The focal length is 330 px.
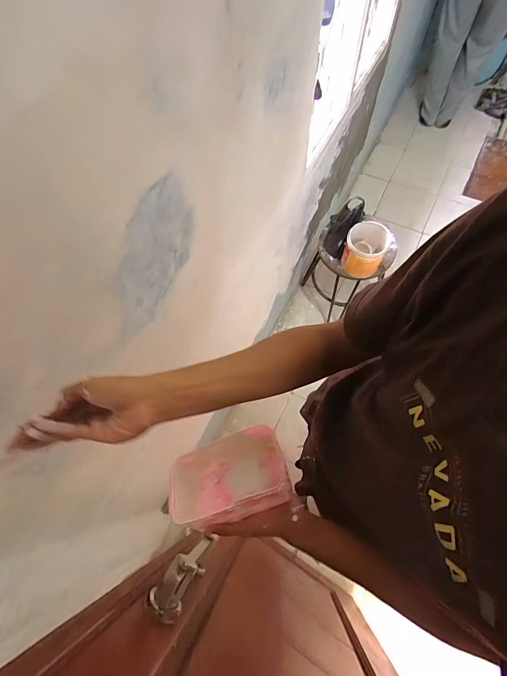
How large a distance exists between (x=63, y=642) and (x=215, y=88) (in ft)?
2.731

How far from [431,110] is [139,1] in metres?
2.453

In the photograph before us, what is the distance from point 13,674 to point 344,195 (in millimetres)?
2337

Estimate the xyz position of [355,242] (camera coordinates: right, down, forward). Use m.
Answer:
(0.397, -0.374, 1.290)

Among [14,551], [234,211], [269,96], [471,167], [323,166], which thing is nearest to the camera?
[14,551]

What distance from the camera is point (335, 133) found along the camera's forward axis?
50.11 inches

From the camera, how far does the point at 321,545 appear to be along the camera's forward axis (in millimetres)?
474

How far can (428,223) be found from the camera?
210.2 centimetres

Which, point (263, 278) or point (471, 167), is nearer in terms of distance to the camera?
point (263, 278)

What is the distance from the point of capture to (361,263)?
52.65 inches

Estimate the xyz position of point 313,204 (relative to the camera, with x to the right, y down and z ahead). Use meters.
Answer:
(0.264, -0.585, 1.451)

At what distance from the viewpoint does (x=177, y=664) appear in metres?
0.426

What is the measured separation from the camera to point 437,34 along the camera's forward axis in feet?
6.314

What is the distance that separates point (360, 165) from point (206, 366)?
2212 mm

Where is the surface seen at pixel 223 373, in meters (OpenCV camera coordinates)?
(-0.037, 0.045, 0.412)

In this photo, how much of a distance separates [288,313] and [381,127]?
143.0 centimetres

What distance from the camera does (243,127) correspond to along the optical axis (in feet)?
2.522

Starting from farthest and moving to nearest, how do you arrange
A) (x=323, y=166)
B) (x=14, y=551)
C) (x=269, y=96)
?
(x=323, y=166) → (x=269, y=96) → (x=14, y=551)

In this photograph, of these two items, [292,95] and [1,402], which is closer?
[1,402]

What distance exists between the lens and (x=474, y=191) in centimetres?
211.9

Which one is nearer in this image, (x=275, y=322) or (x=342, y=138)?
(x=342, y=138)

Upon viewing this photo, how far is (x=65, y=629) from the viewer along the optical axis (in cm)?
31.0

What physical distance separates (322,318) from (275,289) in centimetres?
45.6
